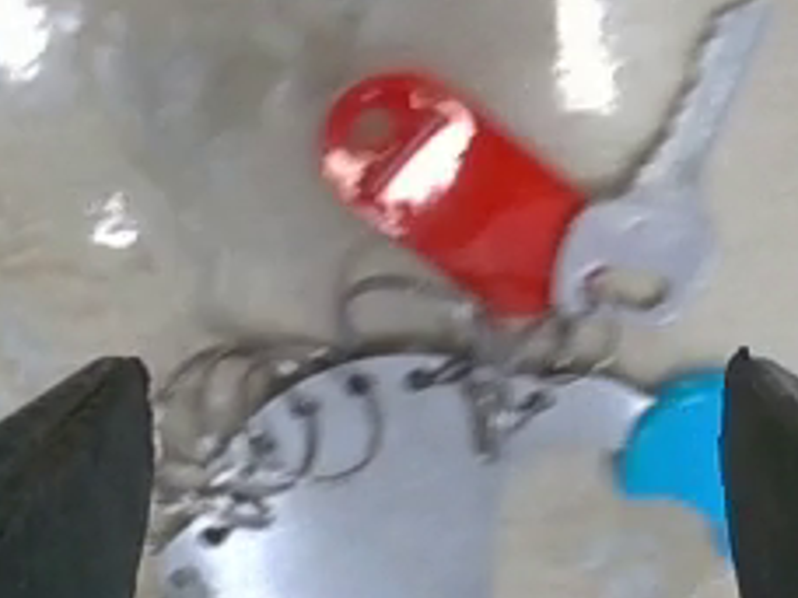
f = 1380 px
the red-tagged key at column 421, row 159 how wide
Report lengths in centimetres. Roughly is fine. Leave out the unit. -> 2
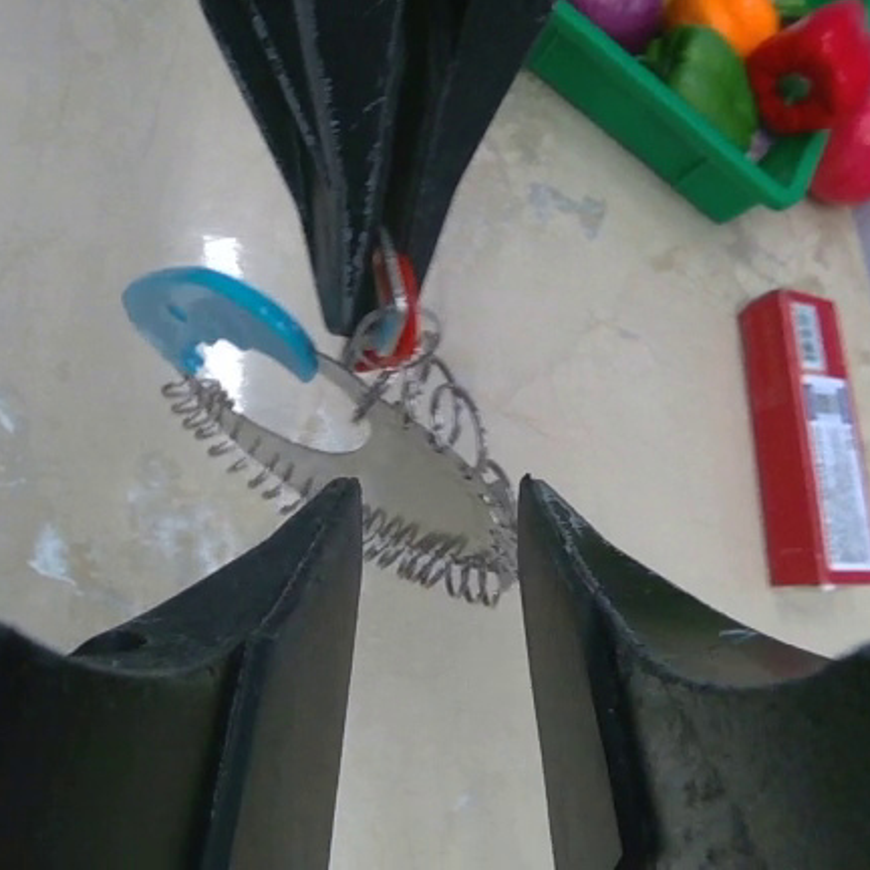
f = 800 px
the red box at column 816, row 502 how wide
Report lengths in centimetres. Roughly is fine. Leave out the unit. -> 6
